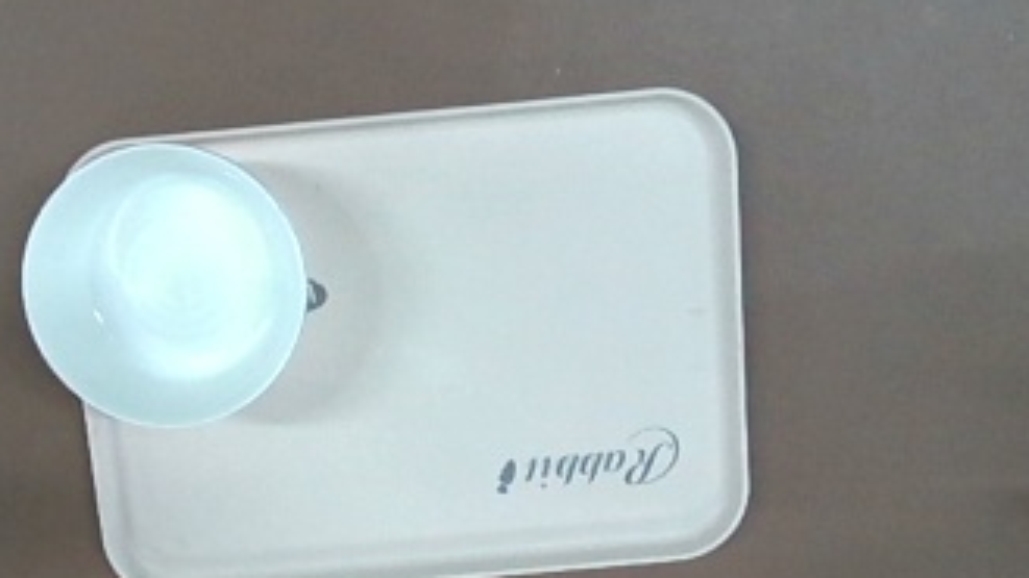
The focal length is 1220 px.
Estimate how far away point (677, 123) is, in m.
0.540
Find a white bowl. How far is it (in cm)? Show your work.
Location: (164, 273)
Edges: (23, 285), (304, 285)
Apparent size = 304 - 23 = 281 px
Real size ≈ 11.7 cm
Distance from the camera = focal length · real size / apparent size = 1220 · 11.7 / 281 = 50.8 cm
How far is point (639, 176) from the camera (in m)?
0.545
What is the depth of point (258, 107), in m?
0.545
